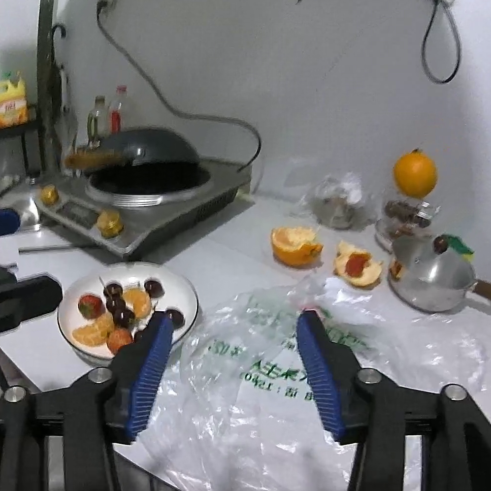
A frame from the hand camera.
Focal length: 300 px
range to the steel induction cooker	21 in
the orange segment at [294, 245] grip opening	3 in
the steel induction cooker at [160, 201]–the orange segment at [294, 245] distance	10 in
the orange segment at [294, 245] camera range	20 in
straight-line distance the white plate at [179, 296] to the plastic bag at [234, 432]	8 in
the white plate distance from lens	16 in
